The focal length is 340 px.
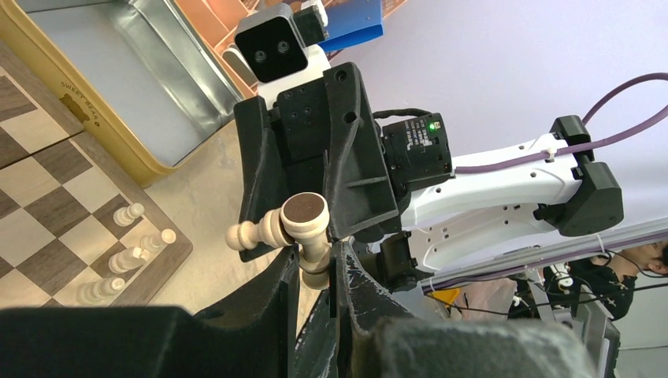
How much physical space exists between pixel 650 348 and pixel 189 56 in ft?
10.815

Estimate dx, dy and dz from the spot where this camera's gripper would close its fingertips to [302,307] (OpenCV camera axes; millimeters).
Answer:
(-45, 142, 343)

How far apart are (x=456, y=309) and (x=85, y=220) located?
36.27 inches

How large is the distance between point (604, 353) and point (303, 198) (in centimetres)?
70.2

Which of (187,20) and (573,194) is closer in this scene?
(573,194)

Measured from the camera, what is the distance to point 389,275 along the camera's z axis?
552 mm

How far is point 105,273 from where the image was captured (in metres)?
0.268

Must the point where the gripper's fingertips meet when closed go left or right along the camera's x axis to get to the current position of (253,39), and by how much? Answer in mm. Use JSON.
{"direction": "left", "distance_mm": 50}

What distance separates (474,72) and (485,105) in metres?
0.073

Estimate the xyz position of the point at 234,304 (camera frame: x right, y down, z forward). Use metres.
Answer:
(-0.024, 0.026, 0.078)

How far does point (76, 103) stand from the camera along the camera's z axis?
28.8 centimetres

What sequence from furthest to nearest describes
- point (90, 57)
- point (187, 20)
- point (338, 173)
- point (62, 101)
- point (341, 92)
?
1. point (187, 20)
2. point (90, 57)
3. point (62, 101)
4. point (341, 92)
5. point (338, 173)

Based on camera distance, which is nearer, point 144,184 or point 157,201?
point 144,184

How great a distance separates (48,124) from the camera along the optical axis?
268mm

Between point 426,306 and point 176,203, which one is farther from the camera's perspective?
point 426,306

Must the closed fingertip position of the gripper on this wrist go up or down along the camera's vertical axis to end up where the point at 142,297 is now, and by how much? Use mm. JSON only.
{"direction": "down", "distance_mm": 64}

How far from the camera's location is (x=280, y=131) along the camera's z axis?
0.230 meters

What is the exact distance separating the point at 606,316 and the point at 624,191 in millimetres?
267

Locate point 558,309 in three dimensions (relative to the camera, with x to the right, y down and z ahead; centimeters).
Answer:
(55.8, 29.8, 85.0)

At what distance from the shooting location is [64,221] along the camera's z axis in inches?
10.04

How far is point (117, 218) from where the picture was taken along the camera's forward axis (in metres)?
0.284

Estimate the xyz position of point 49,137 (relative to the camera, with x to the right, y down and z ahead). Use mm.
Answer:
(-230, -44, 265)

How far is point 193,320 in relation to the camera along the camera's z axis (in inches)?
1.51

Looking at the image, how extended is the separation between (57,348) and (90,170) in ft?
1.034

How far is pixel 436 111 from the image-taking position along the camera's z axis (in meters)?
0.739

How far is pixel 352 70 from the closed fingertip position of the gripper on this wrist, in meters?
0.116

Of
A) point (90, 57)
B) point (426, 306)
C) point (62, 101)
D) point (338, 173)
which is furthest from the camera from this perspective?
point (426, 306)
